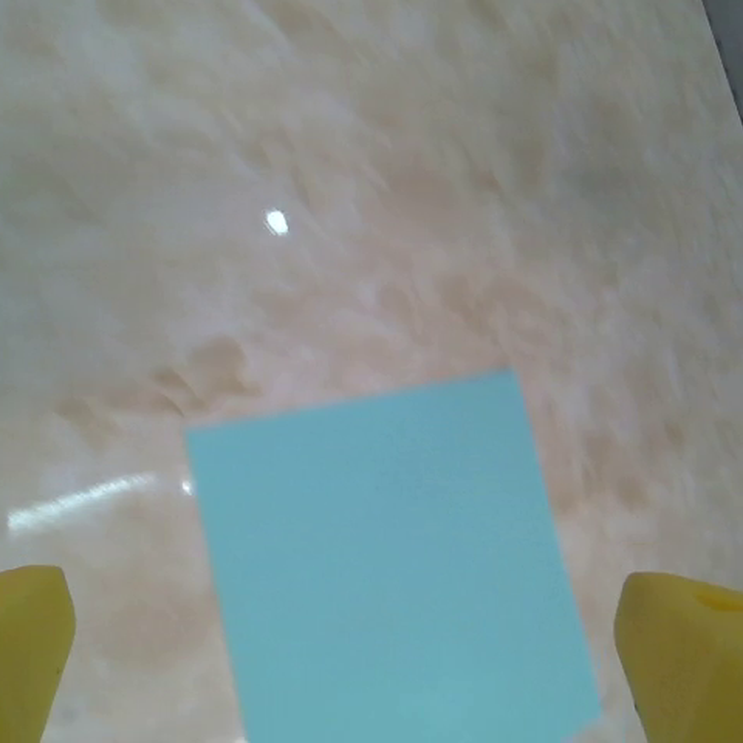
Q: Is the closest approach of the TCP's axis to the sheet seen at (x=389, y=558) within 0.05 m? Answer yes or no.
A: No
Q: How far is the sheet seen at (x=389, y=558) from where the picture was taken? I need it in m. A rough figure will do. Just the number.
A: 0.28
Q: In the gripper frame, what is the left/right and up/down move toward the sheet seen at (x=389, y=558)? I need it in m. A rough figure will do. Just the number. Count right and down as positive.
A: 0.02, 0.12
